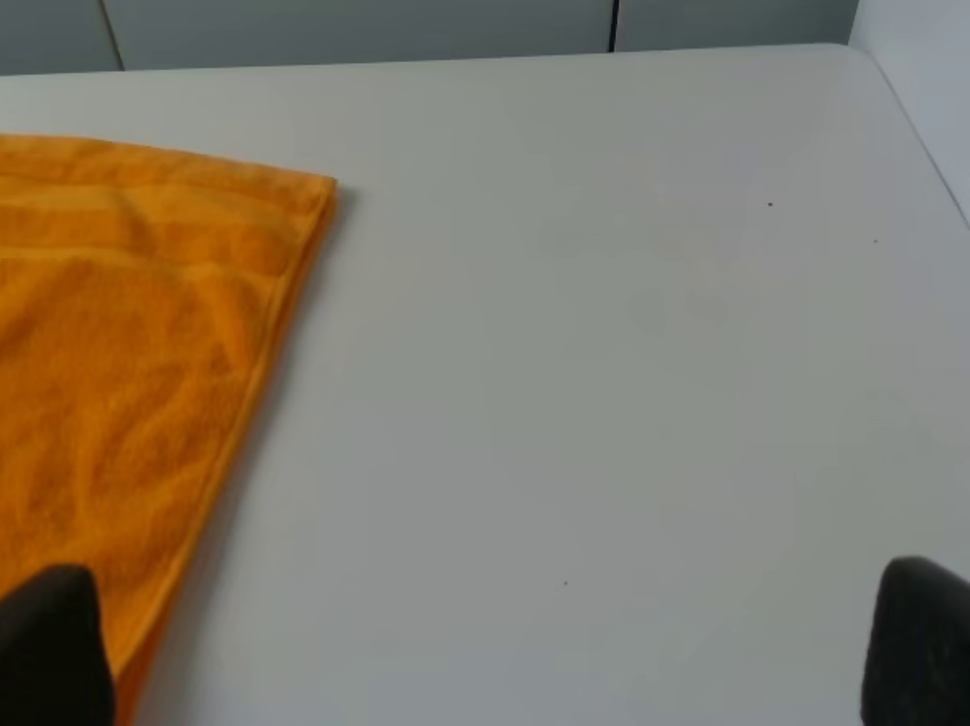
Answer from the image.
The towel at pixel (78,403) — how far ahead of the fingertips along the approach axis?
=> Approximately 31.2 centimeters.
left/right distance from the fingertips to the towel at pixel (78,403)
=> Left 17.3 centimeters.
